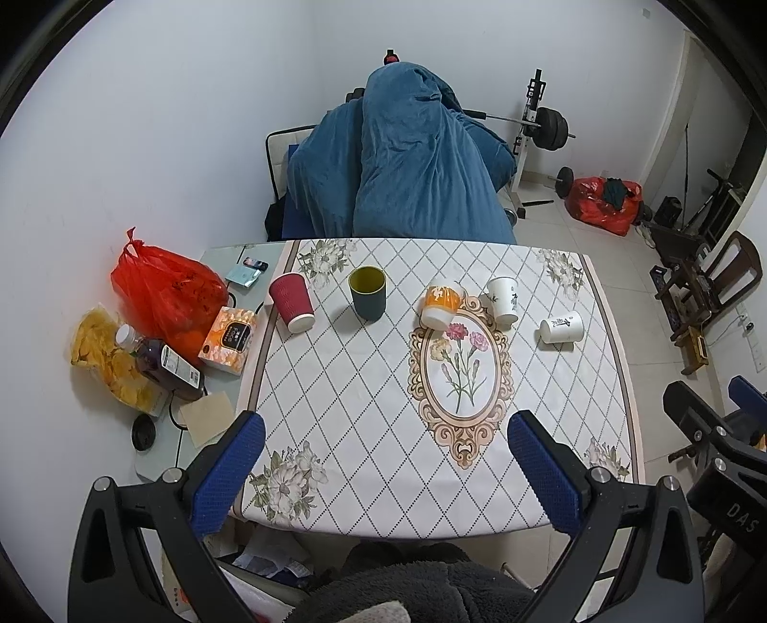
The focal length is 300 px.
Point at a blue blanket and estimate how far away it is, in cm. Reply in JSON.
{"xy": [402, 163], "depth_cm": 79.6}
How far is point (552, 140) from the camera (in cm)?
142.5
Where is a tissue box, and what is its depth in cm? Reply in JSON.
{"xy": [229, 339], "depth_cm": 55.0}
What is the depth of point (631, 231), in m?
1.898
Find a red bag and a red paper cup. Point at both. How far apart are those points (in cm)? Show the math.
Red bag: pixel (163, 293), depth ≈ 47.8 cm
Red paper cup: pixel (291, 302), depth ≈ 57.8 cm
Gap in the image plane ≈ 26.7 cm
Depth gap = 57.8 - 47.8 = 10.0 cm
Distance = √(gap in the image plane² + depth gap²) = √(26.7² + 10.0²) = 28.5 cm
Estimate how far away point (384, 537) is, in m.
0.405
